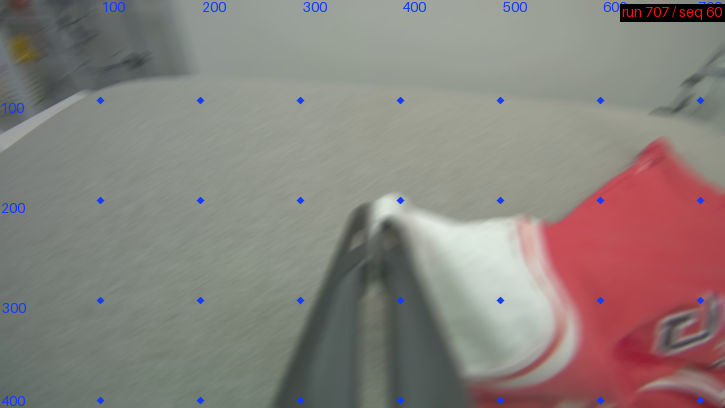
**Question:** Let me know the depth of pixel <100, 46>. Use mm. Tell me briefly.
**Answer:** Close to 1391 mm.

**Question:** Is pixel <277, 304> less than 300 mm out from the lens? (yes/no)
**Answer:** Yes.

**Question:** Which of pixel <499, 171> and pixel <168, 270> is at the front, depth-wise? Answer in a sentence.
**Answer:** That's pixel <168, 270>.

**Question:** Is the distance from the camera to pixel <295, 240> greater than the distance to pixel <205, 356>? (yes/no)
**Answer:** Yes.

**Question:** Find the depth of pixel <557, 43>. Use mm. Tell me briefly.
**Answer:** Looks like 570 mm.

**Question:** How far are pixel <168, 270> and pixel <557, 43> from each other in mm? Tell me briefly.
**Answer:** Roughly 762 mm in a straight line.

